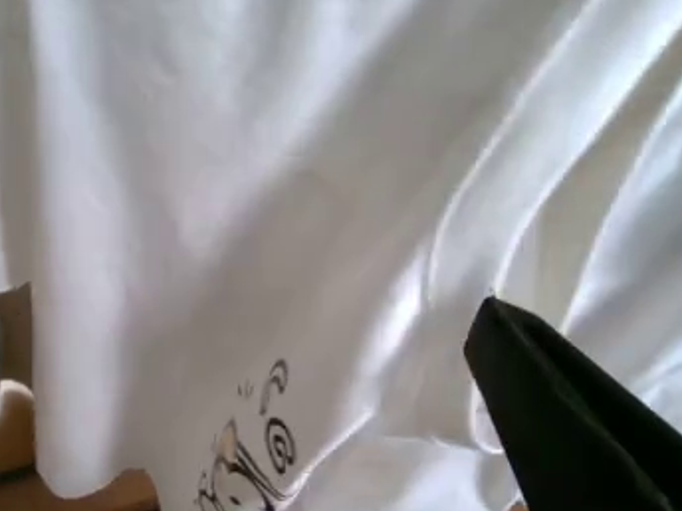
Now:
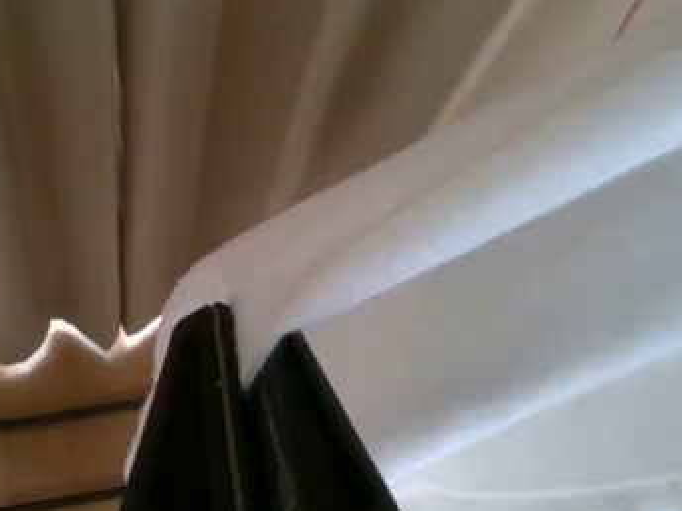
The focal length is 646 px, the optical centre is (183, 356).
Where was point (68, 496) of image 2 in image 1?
out of view
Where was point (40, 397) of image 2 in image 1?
out of view
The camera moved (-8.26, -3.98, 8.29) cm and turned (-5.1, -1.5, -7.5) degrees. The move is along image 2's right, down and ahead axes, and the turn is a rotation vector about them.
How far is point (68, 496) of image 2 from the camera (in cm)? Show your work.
Match in image 1: out of view, so can't triangulate
Estimated depth ≈ 121.1 cm
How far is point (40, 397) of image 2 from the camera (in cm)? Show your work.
Match in image 1: out of view, so can't triangulate
Estimated depth ≈ 127.6 cm
